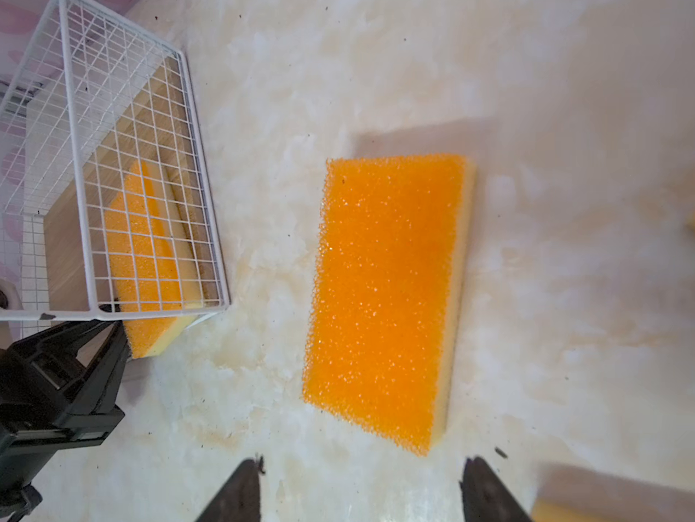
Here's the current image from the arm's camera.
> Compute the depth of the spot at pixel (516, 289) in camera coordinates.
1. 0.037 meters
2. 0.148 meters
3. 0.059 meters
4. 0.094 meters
2
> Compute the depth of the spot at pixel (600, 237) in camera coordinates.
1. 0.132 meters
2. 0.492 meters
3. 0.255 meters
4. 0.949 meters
1
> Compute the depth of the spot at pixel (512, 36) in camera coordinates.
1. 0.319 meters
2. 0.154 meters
2
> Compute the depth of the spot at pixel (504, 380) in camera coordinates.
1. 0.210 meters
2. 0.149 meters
2
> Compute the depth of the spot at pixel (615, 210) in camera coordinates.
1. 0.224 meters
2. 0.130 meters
2
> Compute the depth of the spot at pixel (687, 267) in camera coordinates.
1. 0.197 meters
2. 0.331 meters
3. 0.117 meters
3
